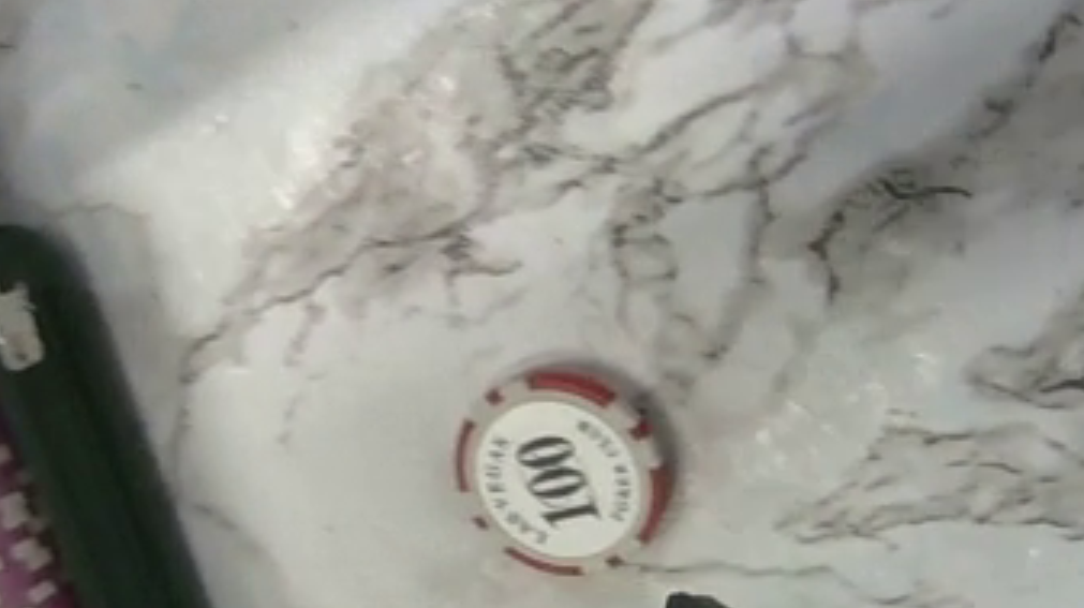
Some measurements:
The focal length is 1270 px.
Would you mind estimating how wide the red-and-white round chip at x=561, y=458 is? Tell me briefly. Looks like 3.9 cm.
